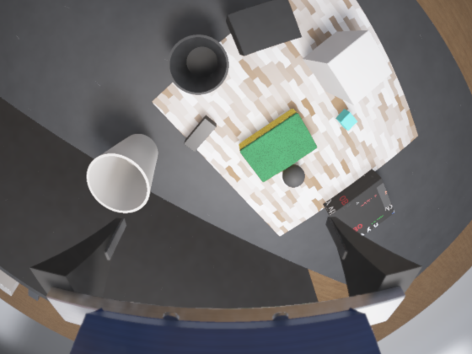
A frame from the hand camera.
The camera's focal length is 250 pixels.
For the fingertips to be even with the cube @ (346, 120), the arm must advance 26 centimeters.
For the fingertips to be even with the block @ (200, 133), the arm must advance 26 centimeters.
For the fingertips to be even with the cup @ (122, 175), the arm must advance 24 centimeters.
